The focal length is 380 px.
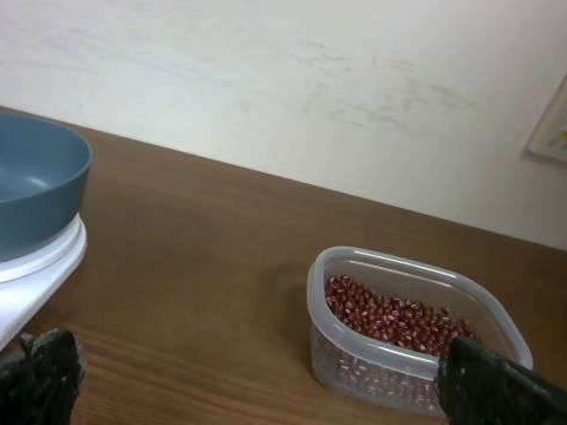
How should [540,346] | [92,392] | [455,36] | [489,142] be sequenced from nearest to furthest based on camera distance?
[92,392] < [540,346] < [455,36] < [489,142]

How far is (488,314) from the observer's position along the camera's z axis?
32.0 cm

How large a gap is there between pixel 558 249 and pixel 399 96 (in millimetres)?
379

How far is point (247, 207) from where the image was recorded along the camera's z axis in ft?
1.698

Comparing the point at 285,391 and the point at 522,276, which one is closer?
the point at 285,391

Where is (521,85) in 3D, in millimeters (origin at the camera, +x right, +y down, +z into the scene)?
(329, -176, 543)

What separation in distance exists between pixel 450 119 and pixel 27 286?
0.560 metres

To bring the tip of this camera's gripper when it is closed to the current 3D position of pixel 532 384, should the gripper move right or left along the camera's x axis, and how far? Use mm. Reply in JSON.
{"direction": "right", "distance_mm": 49}

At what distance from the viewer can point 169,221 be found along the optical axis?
0.443 metres

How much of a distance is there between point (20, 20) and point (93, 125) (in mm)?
177

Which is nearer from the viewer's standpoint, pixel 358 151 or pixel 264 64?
pixel 264 64

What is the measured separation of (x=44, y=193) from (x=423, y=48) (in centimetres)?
49.7

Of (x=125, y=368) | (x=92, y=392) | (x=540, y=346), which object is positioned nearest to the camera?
(x=92, y=392)

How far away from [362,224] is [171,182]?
27.5cm

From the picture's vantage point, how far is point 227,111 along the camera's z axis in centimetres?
58.8

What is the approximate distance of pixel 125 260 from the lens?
0.366m

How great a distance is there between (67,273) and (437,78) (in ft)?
1.704

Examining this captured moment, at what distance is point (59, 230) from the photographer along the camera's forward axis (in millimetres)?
291

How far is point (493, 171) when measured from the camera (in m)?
0.603

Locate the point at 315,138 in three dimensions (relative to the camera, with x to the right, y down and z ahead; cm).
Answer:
(5.0, -11.4, 59.8)

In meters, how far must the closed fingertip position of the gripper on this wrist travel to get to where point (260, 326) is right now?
0.252

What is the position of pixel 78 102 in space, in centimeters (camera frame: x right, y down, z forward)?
(-32.9, -17.7, 59.7)

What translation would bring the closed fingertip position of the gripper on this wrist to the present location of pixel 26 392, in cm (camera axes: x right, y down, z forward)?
(-4.6, 0.1, -2.2)

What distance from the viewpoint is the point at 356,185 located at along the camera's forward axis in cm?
62.8

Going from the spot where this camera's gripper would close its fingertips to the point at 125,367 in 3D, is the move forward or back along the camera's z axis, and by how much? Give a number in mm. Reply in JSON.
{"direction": "forward", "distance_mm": 174}

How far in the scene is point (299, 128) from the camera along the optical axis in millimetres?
592

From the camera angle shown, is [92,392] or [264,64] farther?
[264,64]
